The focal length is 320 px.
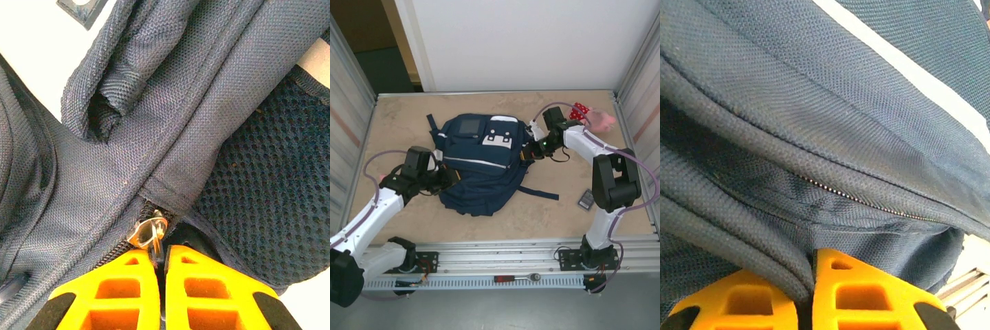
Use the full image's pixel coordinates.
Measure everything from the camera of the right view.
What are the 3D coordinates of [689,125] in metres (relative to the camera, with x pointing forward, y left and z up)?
(0.069, 0.030, 0.009)

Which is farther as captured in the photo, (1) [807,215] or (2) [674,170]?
(1) [807,215]

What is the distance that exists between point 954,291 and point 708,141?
651 mm

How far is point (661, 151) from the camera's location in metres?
0.059

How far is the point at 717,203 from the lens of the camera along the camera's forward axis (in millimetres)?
62

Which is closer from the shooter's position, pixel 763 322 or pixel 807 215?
pixel 763 322

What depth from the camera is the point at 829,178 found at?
0.078 m

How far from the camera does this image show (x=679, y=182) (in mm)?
59

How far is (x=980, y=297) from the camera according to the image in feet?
2.375

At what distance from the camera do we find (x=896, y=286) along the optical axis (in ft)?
0.233

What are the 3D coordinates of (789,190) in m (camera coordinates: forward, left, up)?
(0.086, 0.010, -0.007)

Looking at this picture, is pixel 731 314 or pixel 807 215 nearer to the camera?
pixel 731 314

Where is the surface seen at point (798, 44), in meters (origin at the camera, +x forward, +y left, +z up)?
(0.087, 0.008, 0.034)

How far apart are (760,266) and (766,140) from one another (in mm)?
27

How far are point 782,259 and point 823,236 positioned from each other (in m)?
0.031

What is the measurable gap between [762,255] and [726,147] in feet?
0.085

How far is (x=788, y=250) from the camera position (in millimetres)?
70

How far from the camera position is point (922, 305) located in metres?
0.064

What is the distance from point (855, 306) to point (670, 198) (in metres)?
0.048

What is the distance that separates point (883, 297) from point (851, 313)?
10 mm

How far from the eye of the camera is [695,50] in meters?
0.061
